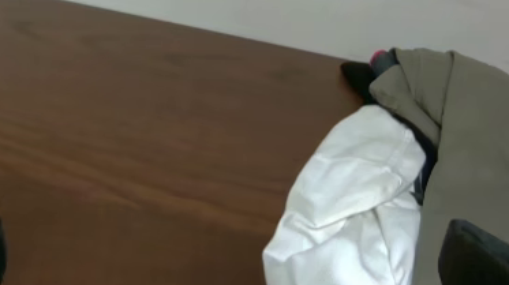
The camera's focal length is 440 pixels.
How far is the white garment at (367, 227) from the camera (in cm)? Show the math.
Physical size ≈ 8.9 cm
Edges: (284, 215), (416, 235)
Size in the image = √((416 - 284)² + (235 - 215)²) = 134 px
Distance from the camera = focal length · physical size / size in the image = 440 · 8.9 / 134 = 29.2 cm
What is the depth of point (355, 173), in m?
0.350
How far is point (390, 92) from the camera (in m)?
0.462
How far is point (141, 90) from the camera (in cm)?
46.4
